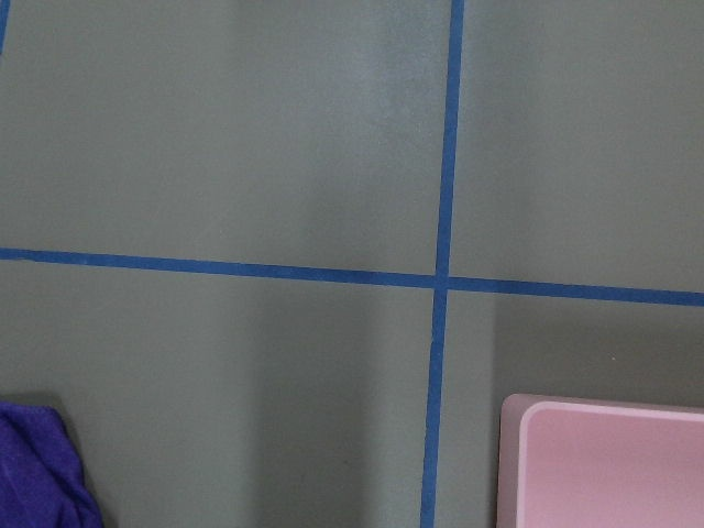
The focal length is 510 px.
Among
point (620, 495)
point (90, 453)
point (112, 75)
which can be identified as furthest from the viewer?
point (112, 75)

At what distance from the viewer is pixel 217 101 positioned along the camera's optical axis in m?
0.425

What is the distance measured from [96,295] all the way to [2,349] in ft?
0.302

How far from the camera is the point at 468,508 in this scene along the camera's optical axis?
369mm

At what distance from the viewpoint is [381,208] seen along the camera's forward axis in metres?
0.401

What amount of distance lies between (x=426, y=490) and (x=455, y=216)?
0.675ft

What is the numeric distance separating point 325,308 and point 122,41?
0.292 metres

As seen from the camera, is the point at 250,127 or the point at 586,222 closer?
the point at 586,222

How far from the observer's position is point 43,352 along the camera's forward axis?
416 mm

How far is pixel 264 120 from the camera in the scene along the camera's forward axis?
419mm

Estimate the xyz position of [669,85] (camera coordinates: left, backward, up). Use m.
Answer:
(-0.243, -0.390, 0.136)

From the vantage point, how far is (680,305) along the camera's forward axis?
14.60 inches

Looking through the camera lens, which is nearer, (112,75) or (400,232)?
(400,232)

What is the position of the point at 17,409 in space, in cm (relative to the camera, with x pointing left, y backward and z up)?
(26.5, -39.9, -11.6)

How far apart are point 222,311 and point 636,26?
39.6cm

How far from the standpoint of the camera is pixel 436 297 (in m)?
0.389

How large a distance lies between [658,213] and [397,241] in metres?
0.195

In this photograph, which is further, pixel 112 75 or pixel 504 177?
pixel 112 75

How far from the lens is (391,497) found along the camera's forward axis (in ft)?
1.231

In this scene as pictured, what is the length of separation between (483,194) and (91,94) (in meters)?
0.341

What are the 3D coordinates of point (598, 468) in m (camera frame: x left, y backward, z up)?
(-0.174, -0.359, -0.146)

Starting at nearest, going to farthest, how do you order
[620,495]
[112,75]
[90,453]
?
[620,495] < [90,453] < [112,75]

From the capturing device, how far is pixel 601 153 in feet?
1.276
